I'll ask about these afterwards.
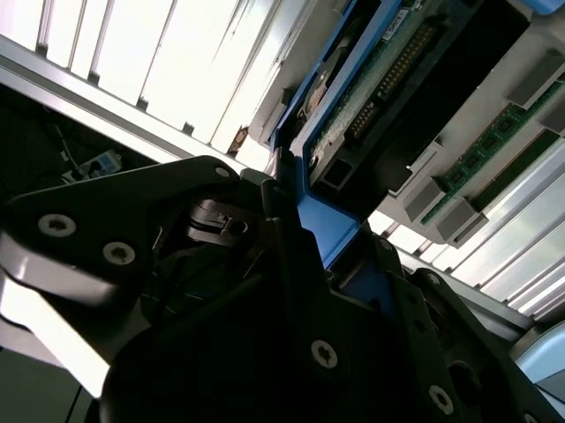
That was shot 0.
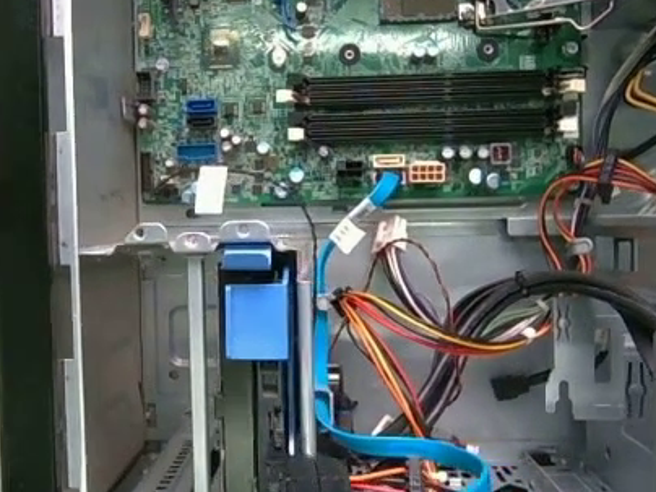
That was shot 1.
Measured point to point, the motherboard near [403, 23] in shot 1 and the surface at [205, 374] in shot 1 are 0.230 metres apart.
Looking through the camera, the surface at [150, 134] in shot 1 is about 0.358 metres away.
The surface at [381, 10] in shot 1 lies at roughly 0.356 metres from the camera.
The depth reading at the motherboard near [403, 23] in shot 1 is 0.359 metres.
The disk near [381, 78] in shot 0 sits 0.110 metres from the camera.
